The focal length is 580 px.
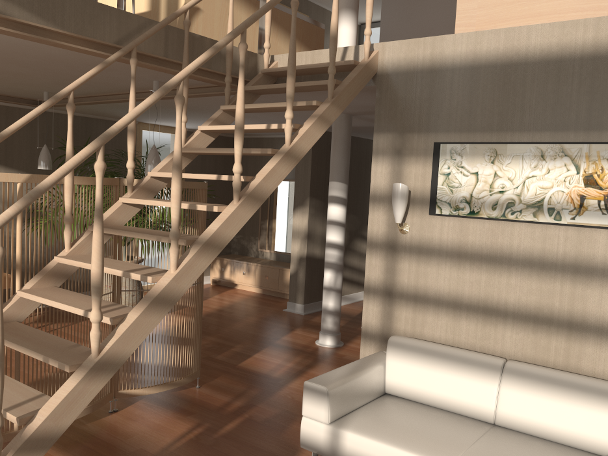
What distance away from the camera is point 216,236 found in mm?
2985

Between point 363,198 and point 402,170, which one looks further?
point 363,198

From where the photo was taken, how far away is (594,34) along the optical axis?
10.8 feet

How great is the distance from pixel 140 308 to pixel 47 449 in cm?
68

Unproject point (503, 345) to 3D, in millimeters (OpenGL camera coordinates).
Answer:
(1265, -746, -3648)

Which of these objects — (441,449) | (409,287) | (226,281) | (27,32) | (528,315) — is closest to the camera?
(441,449)

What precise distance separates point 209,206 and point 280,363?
265 cm

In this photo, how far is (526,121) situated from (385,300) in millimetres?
1540

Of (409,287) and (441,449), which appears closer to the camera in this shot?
(441,449)

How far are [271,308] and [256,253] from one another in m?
1.81

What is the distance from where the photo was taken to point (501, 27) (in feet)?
12.5

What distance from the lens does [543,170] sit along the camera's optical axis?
3460 mm

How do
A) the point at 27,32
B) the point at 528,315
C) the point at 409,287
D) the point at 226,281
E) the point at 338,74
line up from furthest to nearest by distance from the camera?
the point at 226,281 > the point at 338,74 > the point at 409,287 > the point at 528,315 > the point at 27,32

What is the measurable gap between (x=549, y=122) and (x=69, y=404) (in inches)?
118

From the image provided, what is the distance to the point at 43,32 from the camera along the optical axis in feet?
10.8

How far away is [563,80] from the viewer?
339 cm

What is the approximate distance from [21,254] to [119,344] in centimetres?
113

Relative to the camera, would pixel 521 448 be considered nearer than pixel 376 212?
Yes

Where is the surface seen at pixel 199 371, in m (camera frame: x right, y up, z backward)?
(-0.83, -1.14, -4.58)

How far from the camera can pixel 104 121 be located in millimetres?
7530

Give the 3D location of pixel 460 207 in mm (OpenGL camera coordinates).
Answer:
(1023, 132, -3780)

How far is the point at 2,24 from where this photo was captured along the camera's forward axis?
3.12 m

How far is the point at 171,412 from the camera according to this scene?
13.4 ft
